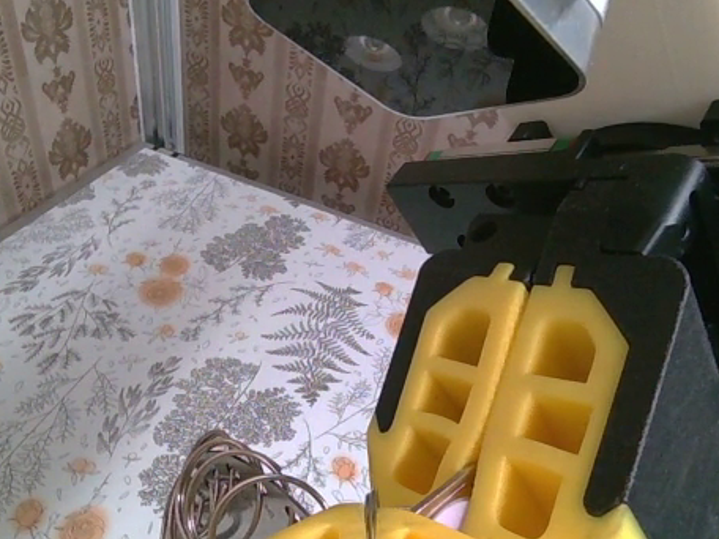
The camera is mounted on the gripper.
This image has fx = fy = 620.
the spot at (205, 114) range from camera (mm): 821
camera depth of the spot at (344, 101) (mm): 732
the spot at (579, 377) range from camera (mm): 99
